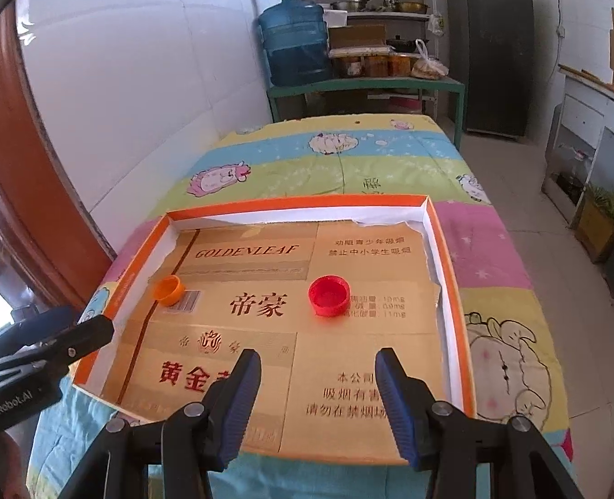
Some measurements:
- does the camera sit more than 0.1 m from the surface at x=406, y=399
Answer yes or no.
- no
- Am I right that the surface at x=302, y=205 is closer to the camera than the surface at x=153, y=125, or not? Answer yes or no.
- yes
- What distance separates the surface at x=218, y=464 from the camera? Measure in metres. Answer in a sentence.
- Along the camera's viewing axis, the surface at x=218, y=464 is 0.06 m out.
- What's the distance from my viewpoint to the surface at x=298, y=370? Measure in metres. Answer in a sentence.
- The camera is separated from the surface at x=298, y=370 by 0.18 m.
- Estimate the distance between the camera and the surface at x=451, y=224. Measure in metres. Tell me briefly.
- The camera depth at the surface at x=451, y=224 is 0.27 m.
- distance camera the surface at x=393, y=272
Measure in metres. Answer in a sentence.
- Looking through the camera, the surface at x=393, y=272 is about 0.22 m away.
